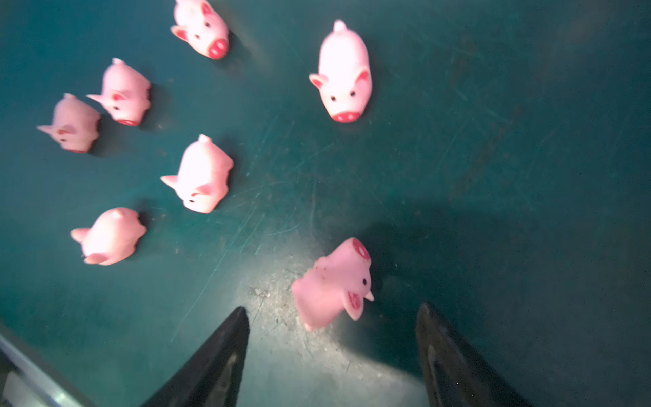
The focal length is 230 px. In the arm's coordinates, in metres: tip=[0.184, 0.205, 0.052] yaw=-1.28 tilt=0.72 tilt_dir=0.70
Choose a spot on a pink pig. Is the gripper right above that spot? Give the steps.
Pink pig: at (333, 289)
Going straight down, the gripper lands at: (334, 307)
Offset right in the image ≈ 0.000 m
Offset up in the image ≈ 0.007 m
Image right, in the arm's axes = (cos(yaw), sin(yaw)) = (cos(-1.28), sin(-1.28)) = (0.287, -0.958)
Image up, in the arm's axes = (-sin(yaw), cos(yaw)) = (0.958, 0.287)
Move = offset right * image right + offset up * image up = 0.000 * (0.287, -0.958) + 0.007 * (0.958, 0.287) = (0.007, 0.002) m
Goal = tip + move = (0.184, 0.205) + (0.007, 0.002) = (0.191, 0.207) m
Distance to move = sqrt(0.007^2 + 0.002^2) = 0.007 m
Lined up (within 0.02 m)? 0.007 < 0.02, so yes
